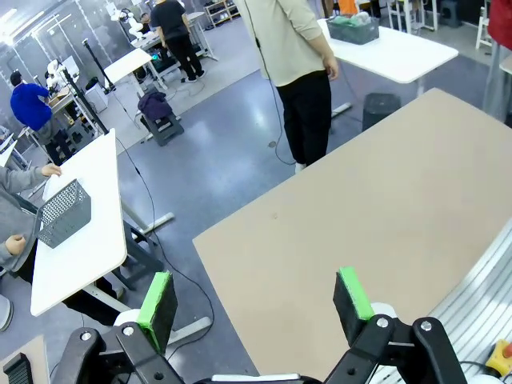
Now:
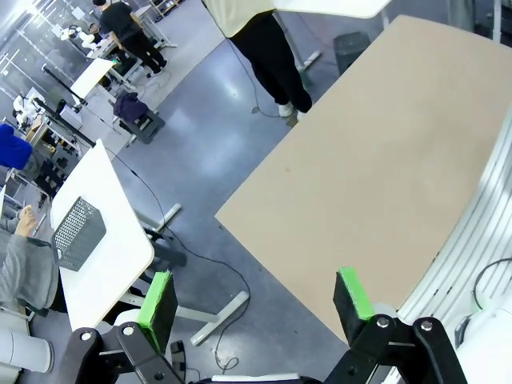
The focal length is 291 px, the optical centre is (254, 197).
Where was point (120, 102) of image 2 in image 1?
[147, 98]
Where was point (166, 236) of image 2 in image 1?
[151, 241]
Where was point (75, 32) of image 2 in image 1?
[126, 16]
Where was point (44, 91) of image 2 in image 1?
[81, 63]
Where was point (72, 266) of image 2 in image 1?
[49, 241]
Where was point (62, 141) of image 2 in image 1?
[82, 116]
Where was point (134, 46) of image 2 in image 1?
[176, 47]
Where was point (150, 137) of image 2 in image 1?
[165, 140]
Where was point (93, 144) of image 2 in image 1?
[106, 131]
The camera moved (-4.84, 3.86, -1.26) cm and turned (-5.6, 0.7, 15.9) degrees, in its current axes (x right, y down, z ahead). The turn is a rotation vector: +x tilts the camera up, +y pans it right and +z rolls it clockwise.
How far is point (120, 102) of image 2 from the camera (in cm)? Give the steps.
Match in image 1: (147, 98)
Lens distortion: too large to triangulate
Depth: about 277.9 cm
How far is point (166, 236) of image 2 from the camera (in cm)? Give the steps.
Match in image 1: (151, 241)
Lens distortion: too large to triangulate
Depth: about 224.4 cm
